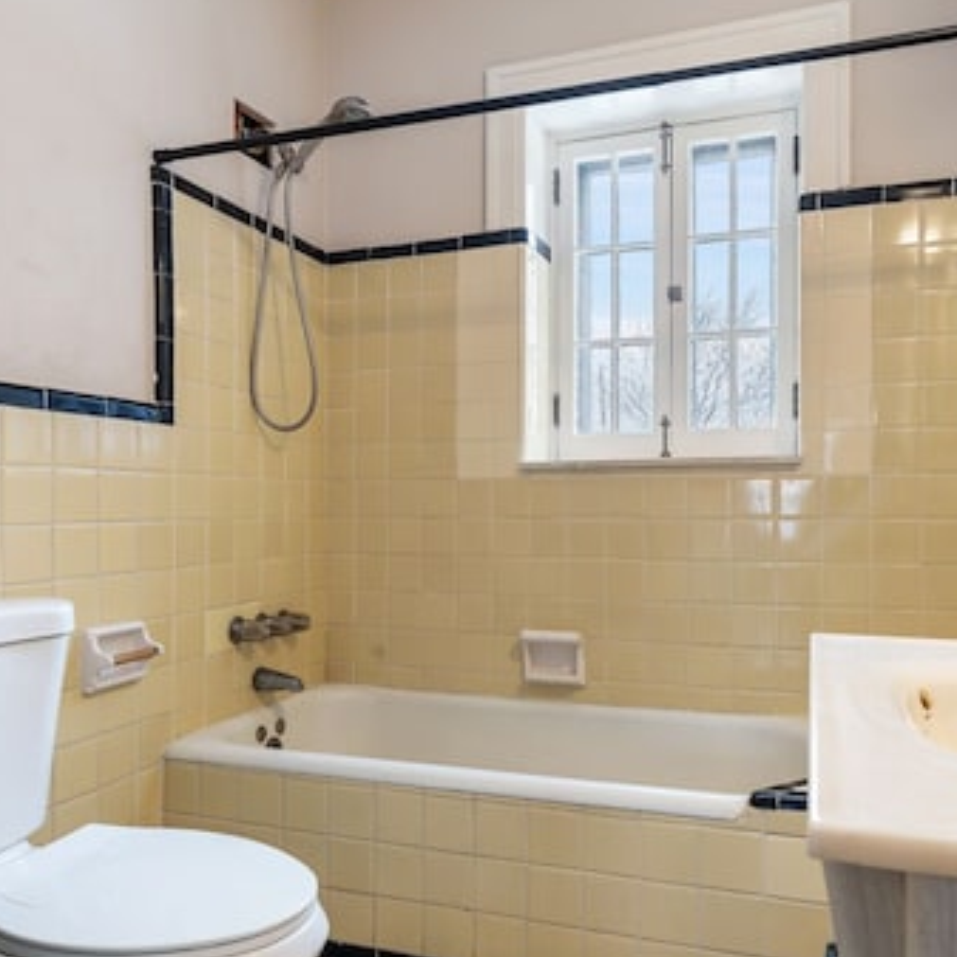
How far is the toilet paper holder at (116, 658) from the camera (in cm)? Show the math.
Endpoints: (79, 652), (165, 652)
True size ~ 19.0 cm
Size in pixels = 165 - 79 = 86 px
Focal length ~ 840 px
Distance = focal length * true size / size in pixels = 840 * 19.0 / 86 = 185.6 cm
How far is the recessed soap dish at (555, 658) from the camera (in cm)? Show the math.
Endpoints: (519, 658), (585, 658)
True size ~ 19.3 cm
Size in pixels = 585 - 519 = 66 px
Distance = focal length * true size / size in pixels = 840 * 19.3 / 66 = 245.6 cm
